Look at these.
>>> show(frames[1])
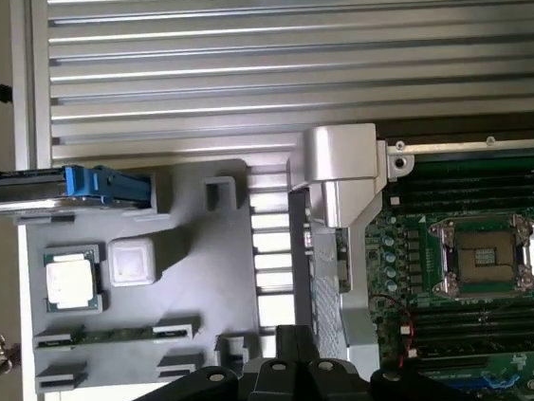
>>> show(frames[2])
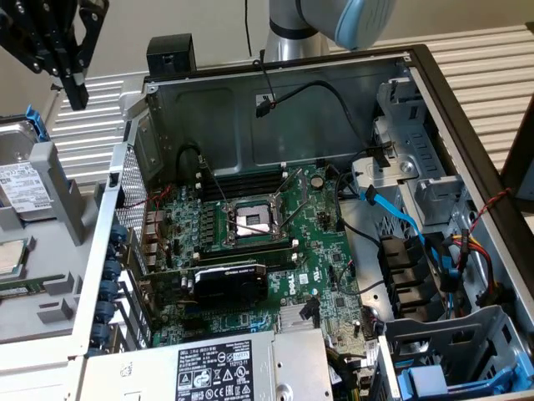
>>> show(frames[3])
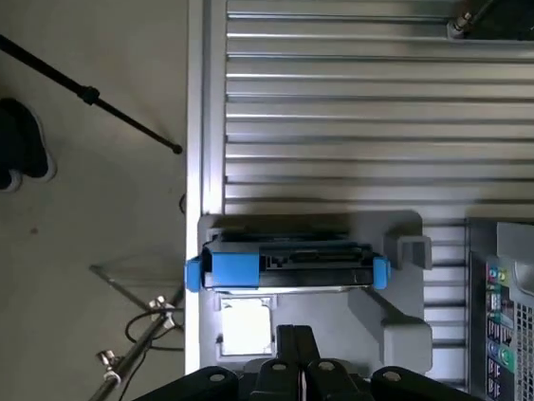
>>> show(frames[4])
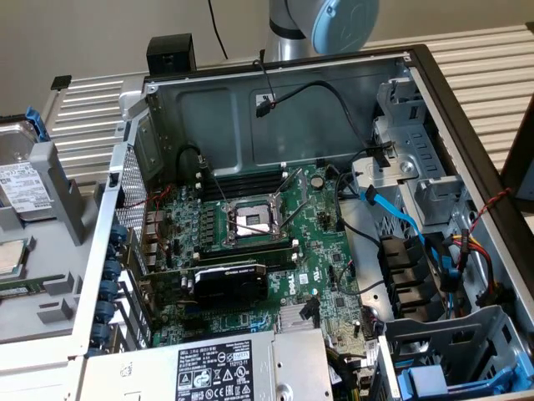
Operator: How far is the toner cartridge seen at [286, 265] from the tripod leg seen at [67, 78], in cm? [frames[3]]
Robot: Around 67.8cm.
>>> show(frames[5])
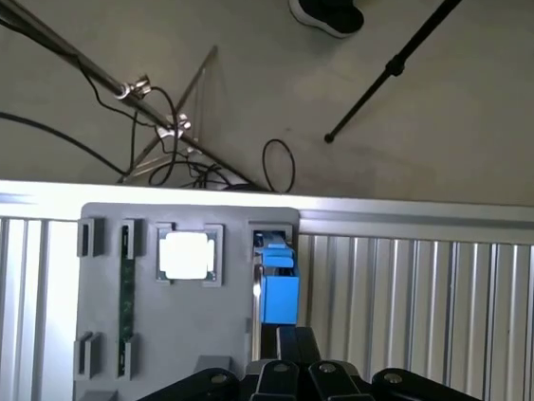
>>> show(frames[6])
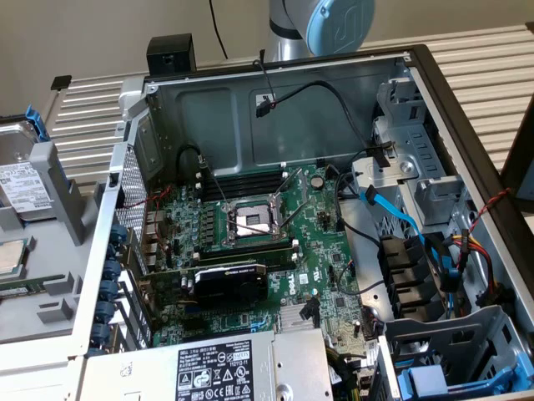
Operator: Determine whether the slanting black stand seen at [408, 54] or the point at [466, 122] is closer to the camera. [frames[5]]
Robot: The closer one is the slanting black stand seen at [408, 54].
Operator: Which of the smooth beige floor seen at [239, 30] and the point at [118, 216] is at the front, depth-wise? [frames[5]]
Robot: The point at [118, 216] sits closer.
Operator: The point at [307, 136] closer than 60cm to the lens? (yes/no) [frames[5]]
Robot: No
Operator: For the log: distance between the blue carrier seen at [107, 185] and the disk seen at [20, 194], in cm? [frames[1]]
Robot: Around 4.7cm.
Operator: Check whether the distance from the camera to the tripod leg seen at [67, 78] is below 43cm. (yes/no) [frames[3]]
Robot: No
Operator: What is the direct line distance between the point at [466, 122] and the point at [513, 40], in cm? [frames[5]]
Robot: Close to 33.0cm.
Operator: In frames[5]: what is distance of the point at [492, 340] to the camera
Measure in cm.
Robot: Depth: 36.7cm.
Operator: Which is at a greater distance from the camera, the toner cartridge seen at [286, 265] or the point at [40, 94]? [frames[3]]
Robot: I'd go with the point at [40, 94].
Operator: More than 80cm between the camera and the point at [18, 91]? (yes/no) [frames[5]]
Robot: Yes
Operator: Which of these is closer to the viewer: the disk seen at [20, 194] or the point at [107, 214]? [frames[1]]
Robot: That would be the disk seen at [20, 194].
